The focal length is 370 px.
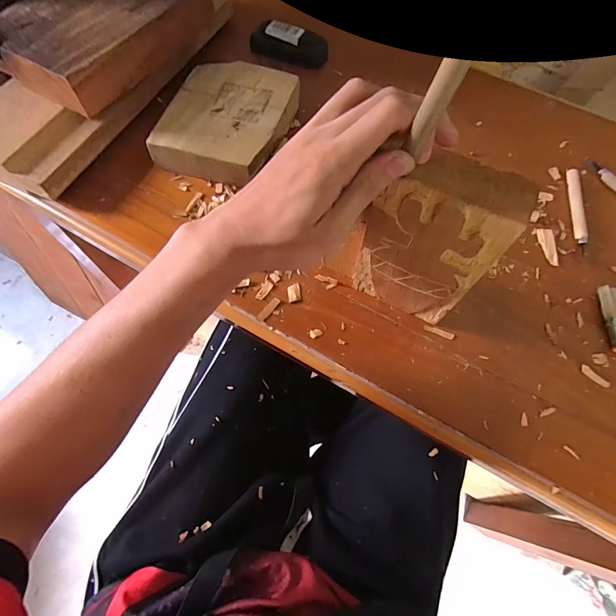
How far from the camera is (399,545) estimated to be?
1.323 ft

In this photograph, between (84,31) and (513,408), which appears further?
(84,31)

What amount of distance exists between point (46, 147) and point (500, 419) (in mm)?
543

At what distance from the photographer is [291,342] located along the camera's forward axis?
0.36 metres

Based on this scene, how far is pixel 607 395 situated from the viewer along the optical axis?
0.34 metres

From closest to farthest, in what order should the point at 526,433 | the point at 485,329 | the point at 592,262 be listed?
the point at 526,433 → the point at 485,329 → the point at 592,262

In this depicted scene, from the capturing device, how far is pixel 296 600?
1.187 feet

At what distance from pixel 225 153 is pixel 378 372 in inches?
11.04

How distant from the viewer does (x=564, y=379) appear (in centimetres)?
35.0

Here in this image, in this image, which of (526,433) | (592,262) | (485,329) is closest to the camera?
(526,433)

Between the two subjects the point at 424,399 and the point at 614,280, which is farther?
the point at 614,280

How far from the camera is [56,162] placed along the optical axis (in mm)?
391

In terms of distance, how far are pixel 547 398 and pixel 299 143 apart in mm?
317

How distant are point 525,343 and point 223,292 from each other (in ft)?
0.98

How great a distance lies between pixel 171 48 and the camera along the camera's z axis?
43.1 centimetres

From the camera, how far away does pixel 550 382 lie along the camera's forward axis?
1.146ft

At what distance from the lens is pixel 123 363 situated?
0.24 meters

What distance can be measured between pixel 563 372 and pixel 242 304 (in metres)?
0.32

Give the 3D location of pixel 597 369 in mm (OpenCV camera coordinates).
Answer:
(278, 60, 355)

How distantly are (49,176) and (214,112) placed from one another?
0.617 feet

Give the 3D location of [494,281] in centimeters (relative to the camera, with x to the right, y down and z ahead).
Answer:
(20.0, -2.8, 39.4)

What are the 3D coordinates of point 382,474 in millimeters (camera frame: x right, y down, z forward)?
(89, 200, 443)
